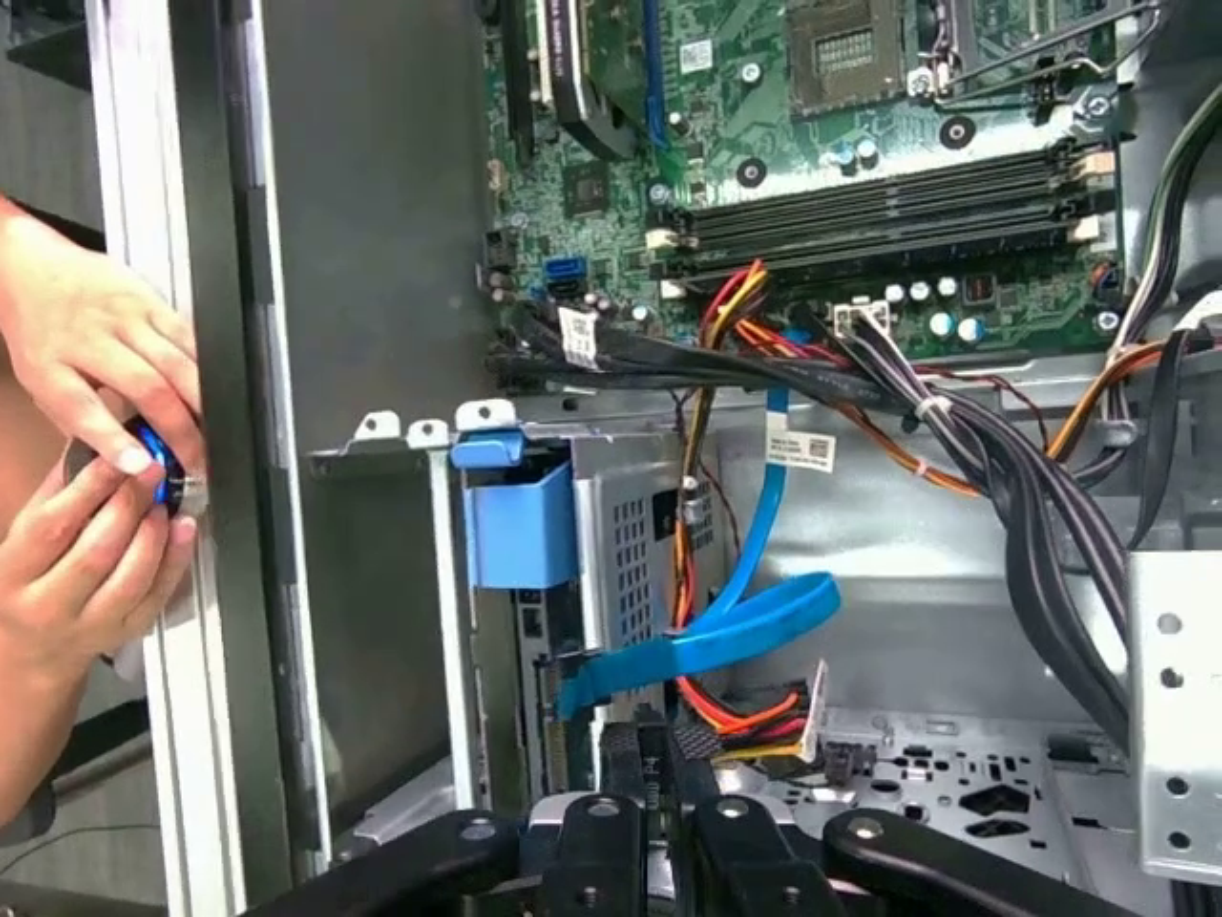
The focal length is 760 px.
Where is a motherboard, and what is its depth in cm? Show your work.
Pixel: (909, 153)
Opposite edges: (487, 179), (1116, 179)
Apparent size = 1116 − 487 = 629 px
Actual size ≈ 24.3 cm
Distance = focal length × actual size ÷ apparent size = 760 × 24.3 ÷ 629 = 29.4 cm
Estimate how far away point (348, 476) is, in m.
0.250
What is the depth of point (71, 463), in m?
0.417
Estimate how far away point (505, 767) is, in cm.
20.1
